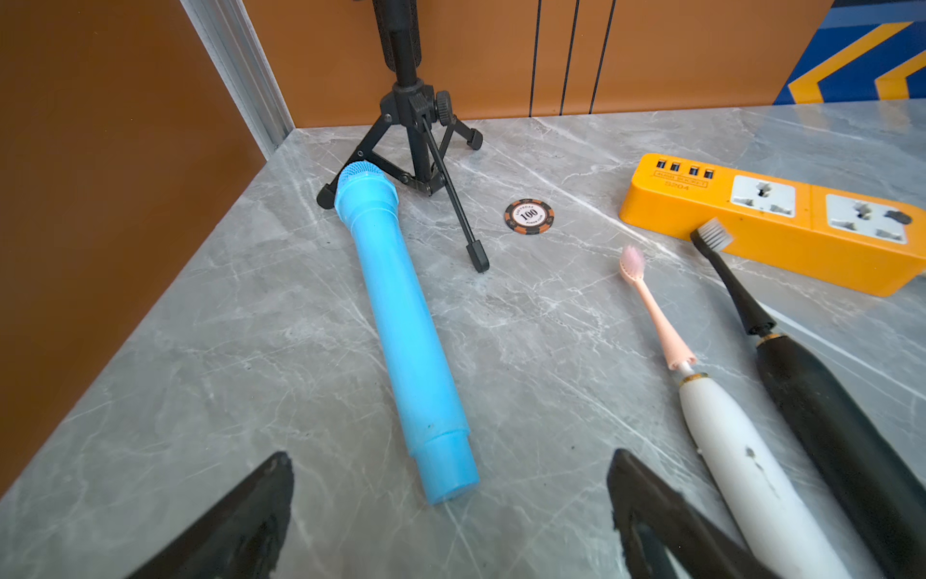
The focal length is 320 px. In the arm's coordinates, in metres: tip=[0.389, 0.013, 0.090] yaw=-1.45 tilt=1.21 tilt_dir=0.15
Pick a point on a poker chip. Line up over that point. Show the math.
Poker chip: at (529, 216)
Going straight down, the gripper lands at: (466, 516)
Error right in the picture: about 0.059 m
Error up in the picture: about 0.193 m
Picture right, in the arm's axes = (cos(yaw), sin(yaw)) = (cos(-1.45), sin(-1.45)) = (0.121, -0.993)
Picture up, in the arm's axes = (-sin(yaw), cos(yaw)) = (0.993, 0.121)
Move = error right * picture right + error up * picture up = 0.059 * (0.121, -0.993) + 0.193 * (0.993, 0.121) = (0.199, -0.035) m
New position = tip + move = (0.389, 0.013) + (0.199, -0.035) = (0.588, -0.022) m
Distance to move = sqrt(0.199^2 + (-0.035)^2) = 0.202 m
Already lined up (within 0.02 m)? 0.202 >= 0.02, so no
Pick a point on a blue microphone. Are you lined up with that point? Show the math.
Blue microphone: at (401, 320)
Going straight down, the gripper lands at: (466, 516)
Error right in the picture: about -0.033 m
Error up in the picture: about 0.081 m
Picture right, in the arm's axes = (cos(yaw), sin(yaw)) = (cos(-1.45), sin(-1.45)) = (0.121, -0.993)
Picture up, in the arm's axes = (-sin(yaw), cos(yaw)) = (0.993, 0.121)
Move = error right * picture right + error up * picture up = -0.033 * (0.121, -0.993) + 0.081 * (0.993, 0.121) = (0.076, 0.043) m
New position = tip + move = (0.389, 0.013) + (0.076, 0.043) = (0.465, 0.056) m
Distance to move = sqrt(0.076^2 + 0.043^2) = 0.087 m
Lined up (within 0.02 m)? 0.087 >= 0.02, so no
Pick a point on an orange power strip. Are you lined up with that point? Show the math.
Orange power strip: at (802, 261)
Going straight down, the gripper lands at: (466, 516)
Error right in the picture: about 0.220 m
Error up in the picture: about 0.122 m
Picture right, in the arm's axes = (cos(yaw), sin(yaw)) = (cos(-1.45), sin(-1.45)) = (0.121, -0.993)
Picture up, in the arm's axes = (-sin(yaw), cos(yaw)) = (0.993, 0.121)
Move = error right * picture right + error up * picture up = 0.220 * (0.121, -0.993) + 0.122 * (0.993, 0.121) = (0.148, -0.204) m
New position = tip + move = (0.389, 0.013) + (0.148, -0.204) = (0.537, -0.191) m
Distance to move = sqrt(0.148^2 + (-0.204)^2) = 0.252 m
Lined up (within 0.02 m)? 0.252 >= 0.02, so no
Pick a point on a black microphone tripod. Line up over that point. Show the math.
Black microphone tripod: at (416, 144)
Going straight down, the gripper lands at: (466, 516)
Error right in the picture: about -0.029 m
Error up in the picture: about 0.217 m
Picture right, in the arm's axes = (cos(yaw), sin(yaw)) = (cos(-1.45), sin(-1.45)) = (0.121, -0.993)
Picture up, in the arm's axes = (-sin(yaw), cos(yaw)) = (0.993, 0.121)
Move = error right * picture right + error up * picture up = -0.029 * (0.121, -0.993) + 0.217 * (0.993, 0.121) = (0.212, 0.055) m
New position = tip + move = (0.389, 0.013) + (0.212, 0.055) = (0.601, 0.068) m
Distance to move = sqrt(0.212^2 + 0.055^2) = 0.219 m
Already lined up (within 0.02 m)? 0.219 >= 0.02, so no
